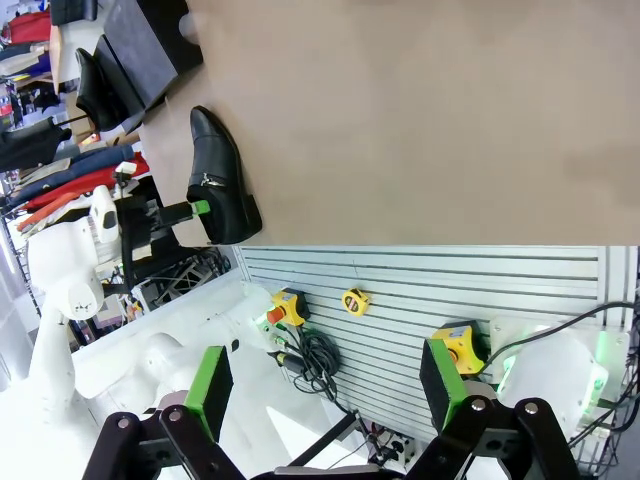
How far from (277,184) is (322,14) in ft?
0.94

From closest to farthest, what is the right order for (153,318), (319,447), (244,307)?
(319,447), (244,307), (153,318)

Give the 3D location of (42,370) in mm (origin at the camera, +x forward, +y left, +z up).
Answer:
(537, 549, -246)

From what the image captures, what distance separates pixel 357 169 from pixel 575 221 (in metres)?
0.27

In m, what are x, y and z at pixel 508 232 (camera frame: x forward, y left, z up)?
(0.346, -0.198, 0.014)

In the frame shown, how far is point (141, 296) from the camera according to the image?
2849 mm

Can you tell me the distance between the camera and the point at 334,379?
3.356ft

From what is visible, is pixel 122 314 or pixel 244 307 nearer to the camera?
pixel 244 307

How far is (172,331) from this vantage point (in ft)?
6.25

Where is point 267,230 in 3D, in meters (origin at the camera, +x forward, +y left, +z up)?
(0.677, 0.099, 0.029)

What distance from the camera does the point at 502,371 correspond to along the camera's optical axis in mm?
542

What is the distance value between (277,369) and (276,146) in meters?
0.95

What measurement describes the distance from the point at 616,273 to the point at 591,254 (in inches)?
1.86

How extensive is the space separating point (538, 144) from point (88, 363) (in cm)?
206.8

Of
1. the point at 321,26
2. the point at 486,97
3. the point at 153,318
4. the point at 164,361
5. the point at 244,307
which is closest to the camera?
the point at 486,97

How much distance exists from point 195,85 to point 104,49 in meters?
0.30

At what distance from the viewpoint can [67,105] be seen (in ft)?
15.12

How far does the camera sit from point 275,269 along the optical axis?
1.00 m

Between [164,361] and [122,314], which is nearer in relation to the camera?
[164,361]

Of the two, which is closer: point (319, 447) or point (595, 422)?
point (595, 422)

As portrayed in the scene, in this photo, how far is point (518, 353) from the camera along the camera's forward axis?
50.3 centimetres

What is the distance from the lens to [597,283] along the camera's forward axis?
1.304ft

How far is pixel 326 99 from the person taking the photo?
44.7 cm
